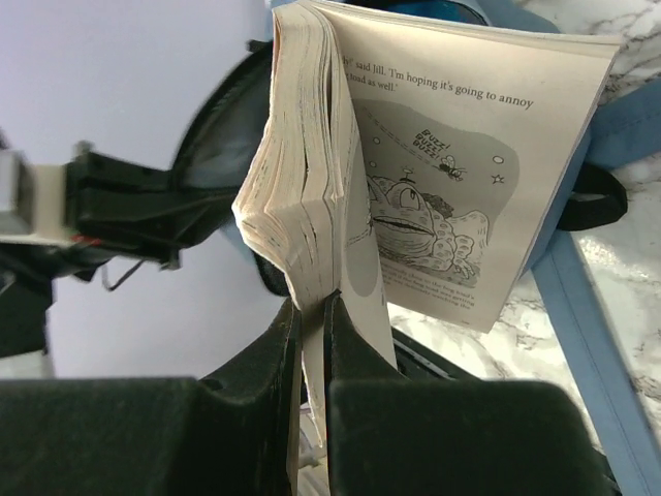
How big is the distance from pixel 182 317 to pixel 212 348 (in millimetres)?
97

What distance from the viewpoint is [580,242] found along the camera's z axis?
318 millimetres

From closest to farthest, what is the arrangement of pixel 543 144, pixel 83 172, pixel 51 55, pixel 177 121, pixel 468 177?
1. pixel 543 144
2. pixel 468 177
3. pixel 83 172
4. pixel 51 55
5. pixel 177 121

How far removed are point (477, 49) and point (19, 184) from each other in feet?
0.855

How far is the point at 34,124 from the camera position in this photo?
58.9 cm

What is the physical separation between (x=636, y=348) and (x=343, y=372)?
31.8 cm

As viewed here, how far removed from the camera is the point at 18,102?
1.881 feet

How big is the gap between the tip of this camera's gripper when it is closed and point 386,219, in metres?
0.086

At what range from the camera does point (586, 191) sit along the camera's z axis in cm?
29.9

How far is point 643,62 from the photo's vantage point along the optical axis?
0.259 meters

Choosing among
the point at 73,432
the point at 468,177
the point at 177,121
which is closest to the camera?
the point at 73,432

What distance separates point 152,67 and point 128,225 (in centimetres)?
46.6

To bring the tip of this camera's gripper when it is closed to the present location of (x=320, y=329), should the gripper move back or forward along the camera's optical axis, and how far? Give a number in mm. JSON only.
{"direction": "back", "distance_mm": 43}

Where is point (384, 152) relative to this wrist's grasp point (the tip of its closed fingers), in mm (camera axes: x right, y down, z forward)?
(30, -65, 41)

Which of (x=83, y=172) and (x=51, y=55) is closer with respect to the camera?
(x=83, y=172)

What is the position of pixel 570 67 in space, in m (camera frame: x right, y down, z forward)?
(0.081, -0.063, 0.137)

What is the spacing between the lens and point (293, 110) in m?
0.135

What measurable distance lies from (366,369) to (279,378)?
1.7 centimetres

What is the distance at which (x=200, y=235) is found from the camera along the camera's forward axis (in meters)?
0.338

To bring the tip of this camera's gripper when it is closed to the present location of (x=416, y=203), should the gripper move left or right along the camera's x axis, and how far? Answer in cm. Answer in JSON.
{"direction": "right", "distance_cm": 4.8}

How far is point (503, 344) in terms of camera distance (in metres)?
0.405

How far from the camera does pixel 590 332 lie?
1.064ft

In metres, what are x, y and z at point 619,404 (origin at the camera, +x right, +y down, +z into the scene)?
(0.226, 0.122, 0.317)

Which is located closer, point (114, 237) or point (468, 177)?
point (468, 177)

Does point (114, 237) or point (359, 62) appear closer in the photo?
point (359, 62)

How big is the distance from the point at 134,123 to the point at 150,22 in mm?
157

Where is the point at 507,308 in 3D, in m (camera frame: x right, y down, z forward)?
(0.169, 0.057, 0.392)
